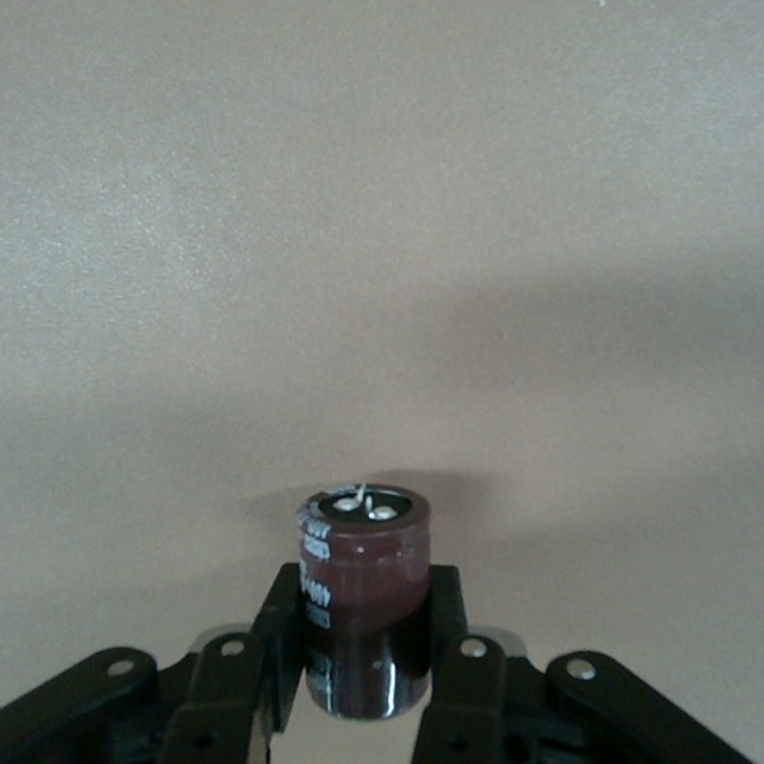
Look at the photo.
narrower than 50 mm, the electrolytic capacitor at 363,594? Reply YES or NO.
YES
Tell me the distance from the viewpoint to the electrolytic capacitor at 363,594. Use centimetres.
The depth is 12.9 cm.
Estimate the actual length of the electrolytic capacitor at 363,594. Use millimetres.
close to 51 mm
